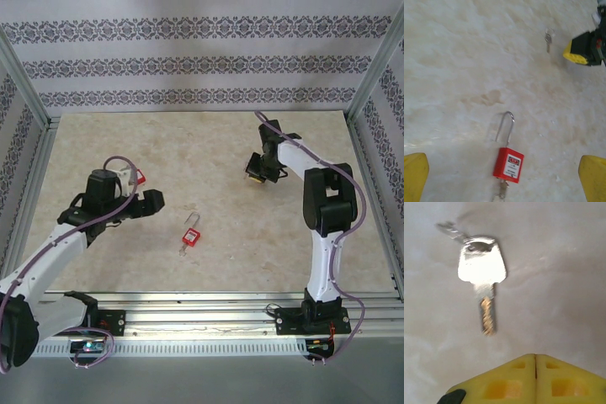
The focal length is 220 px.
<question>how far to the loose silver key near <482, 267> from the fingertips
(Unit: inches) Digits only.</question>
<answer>2.1</answer>
